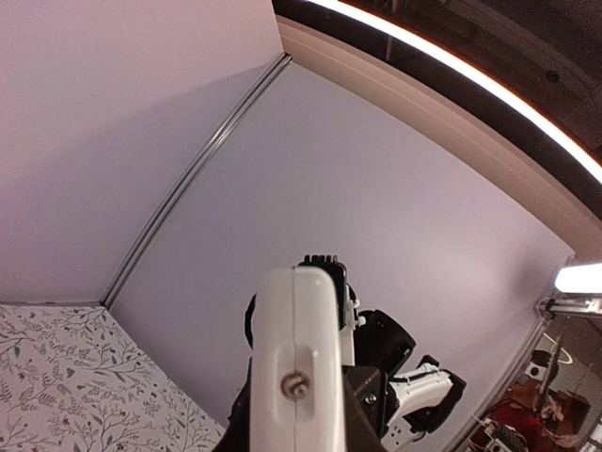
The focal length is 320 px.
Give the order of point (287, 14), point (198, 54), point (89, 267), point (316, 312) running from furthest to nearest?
1. point (287, 14)
2. point (89, 267)
3. point (198, 54)
4. point (316, 312)

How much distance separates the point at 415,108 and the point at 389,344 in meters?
2.399

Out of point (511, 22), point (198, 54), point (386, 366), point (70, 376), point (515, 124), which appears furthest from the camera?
point (515, 124)

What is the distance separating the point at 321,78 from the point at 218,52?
33.5 centimetres

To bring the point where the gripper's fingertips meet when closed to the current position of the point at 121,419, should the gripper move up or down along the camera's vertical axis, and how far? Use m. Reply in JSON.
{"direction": "down", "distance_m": 0.331}

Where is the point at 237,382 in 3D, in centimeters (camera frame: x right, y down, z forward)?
(-15.9, 41.9, 75.6)

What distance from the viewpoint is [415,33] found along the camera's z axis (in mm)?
1704

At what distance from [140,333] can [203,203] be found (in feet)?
1.393

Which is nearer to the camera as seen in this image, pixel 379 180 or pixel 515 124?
pixel 379 180

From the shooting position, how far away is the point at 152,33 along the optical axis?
0.493 m

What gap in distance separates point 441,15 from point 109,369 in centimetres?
281.7

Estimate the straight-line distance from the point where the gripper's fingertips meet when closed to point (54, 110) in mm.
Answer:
578

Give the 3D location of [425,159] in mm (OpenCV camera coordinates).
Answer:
(341, -166, 805)

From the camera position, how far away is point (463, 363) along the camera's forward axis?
0.687 m

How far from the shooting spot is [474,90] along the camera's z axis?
2.170m

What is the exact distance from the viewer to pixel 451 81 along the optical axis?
87.52 inches

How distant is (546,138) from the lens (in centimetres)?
199.0

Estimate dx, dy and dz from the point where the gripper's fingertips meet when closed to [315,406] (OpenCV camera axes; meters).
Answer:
(0.003, -0.020, -0.044)

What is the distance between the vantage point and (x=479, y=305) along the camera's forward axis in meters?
0.711

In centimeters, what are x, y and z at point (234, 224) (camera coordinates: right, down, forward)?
(-16.9, 0.7, 84.1)

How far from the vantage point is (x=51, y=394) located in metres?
0.395

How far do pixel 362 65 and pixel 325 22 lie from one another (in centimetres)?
59.6

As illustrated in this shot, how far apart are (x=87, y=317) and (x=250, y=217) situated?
51.7 centimetres

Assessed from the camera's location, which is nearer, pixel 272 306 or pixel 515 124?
pixel 272 306

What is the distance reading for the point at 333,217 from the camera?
809mm

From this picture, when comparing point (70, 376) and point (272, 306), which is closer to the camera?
point (272, 306)

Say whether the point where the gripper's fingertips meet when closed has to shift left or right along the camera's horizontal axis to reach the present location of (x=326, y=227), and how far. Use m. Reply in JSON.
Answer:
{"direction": "right", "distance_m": 0.071}
